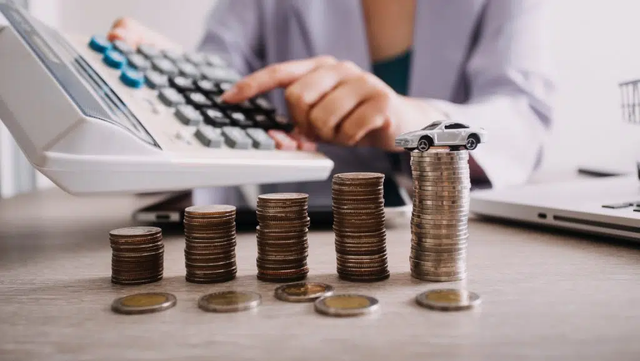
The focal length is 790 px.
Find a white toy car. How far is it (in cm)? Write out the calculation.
Position in the image: (442, 136)
Edge pixels: (395, 140), (485, 133)
Span in pixels = √((485 - 395)² + (140 - 133)²) = 90 px
Actual span ≈ 3.9 cm
Distance from the camera = focal length · actual span / span in pixels = 790 · 3.9 / 90 = 34.2 cm
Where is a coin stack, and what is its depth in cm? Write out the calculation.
Position in the image: (440, 215)
Edge pixels: (438, 280), (441, 150)
Span in pixels = √((441 - 438)² + (280 - 150)²) = 130 px
Actual span ≈ 5.6 cm
Distance from the camera = focal length · actual span / span in pixels = 790 · 5.6 / 130 = 34.0 cm
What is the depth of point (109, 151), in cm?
35.7
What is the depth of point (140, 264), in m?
0.344
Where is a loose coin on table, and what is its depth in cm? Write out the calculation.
Position in the image: (448, 300)
Edge pixels: (415, 299), (480, 300)
Span in pixels = √((480 - 415)² + (300 - 299)²) = 65 px
Actual span ≈ 2.5 cm
Distance from the camera = focal length · actual span / span in pixels = 790 · 2.5 / 65 = 30.4 cm
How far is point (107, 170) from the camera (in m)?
0.358
